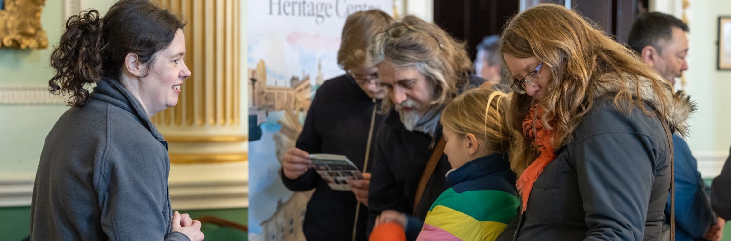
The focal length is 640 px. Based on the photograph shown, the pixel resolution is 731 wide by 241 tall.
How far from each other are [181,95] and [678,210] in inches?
93.2

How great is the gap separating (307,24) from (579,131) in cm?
183

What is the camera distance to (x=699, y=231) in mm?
2217

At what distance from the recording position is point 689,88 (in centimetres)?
421

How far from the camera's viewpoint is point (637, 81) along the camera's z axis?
1414 millimetres

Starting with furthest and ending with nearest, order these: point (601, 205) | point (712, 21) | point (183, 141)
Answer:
point (712, 21)
point (183, 141)
point (601, 205)

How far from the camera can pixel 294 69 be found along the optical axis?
118 inches

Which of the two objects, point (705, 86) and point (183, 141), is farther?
point (705, 86)

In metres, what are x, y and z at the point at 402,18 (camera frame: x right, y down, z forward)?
(0.14, -0.39, 2.40)

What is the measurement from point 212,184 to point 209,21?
85 centimetres

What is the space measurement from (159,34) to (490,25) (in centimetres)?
206

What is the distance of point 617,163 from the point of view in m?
1.34

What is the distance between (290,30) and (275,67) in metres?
0.19

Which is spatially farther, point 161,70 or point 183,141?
point 183,141

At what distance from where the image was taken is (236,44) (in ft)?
11.0

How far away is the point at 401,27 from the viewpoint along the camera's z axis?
7.55ft

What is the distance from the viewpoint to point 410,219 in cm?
214

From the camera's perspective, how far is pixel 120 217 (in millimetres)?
1363

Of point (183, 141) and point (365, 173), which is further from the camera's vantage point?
point (183, 141)

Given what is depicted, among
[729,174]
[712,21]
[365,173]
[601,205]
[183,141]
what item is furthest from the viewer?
[712,21]

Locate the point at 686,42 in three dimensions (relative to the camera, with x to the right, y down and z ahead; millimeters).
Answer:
(1426, -348, 2826)

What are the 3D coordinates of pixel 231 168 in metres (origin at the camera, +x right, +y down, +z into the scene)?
(-0.71, 0.26, 3.39)

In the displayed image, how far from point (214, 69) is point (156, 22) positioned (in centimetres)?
184
